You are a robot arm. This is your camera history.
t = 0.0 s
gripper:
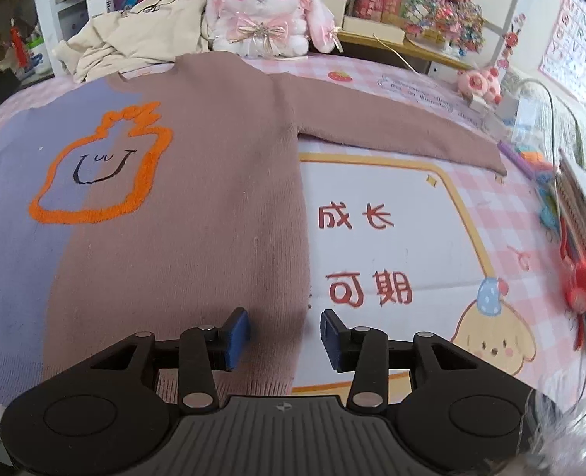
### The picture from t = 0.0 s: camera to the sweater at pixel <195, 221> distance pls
197 millimetres.

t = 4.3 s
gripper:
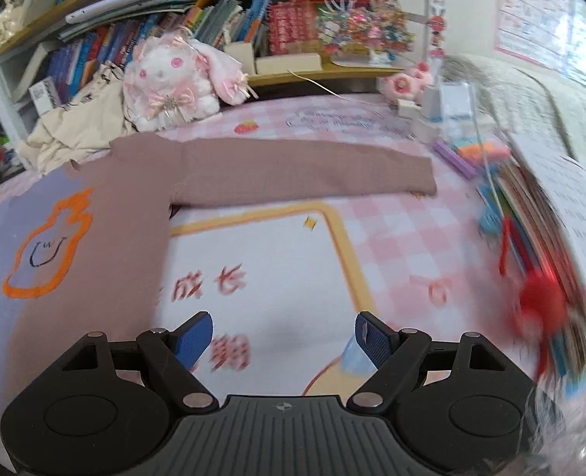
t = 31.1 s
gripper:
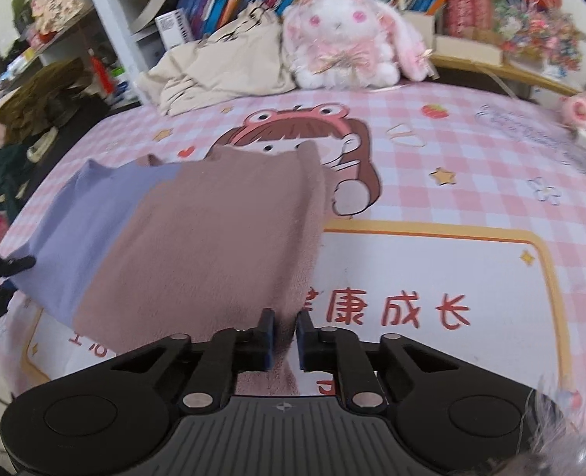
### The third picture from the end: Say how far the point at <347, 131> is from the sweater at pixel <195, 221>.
184 millimetres.

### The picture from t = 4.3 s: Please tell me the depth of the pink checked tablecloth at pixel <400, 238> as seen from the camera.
250 millimetres.

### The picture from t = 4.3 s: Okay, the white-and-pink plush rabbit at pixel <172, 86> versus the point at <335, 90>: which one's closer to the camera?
The white-and-pink plush rabbit at pixel <172, 86>.

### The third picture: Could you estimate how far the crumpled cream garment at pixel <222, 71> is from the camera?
426 millimetres.

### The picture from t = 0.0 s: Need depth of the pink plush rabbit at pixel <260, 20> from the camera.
348 millimetres.

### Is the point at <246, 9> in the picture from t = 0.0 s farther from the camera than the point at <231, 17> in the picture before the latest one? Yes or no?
No.

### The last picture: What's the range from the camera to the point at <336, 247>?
219 millimetres.

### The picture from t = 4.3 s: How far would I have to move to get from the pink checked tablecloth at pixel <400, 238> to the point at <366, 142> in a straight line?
172 millimetres.

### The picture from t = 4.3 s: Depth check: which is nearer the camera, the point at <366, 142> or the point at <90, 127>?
The point at <366, 142>.

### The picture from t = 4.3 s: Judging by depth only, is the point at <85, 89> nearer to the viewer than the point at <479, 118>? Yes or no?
No.

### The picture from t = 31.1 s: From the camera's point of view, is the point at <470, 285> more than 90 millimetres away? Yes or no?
Yes.

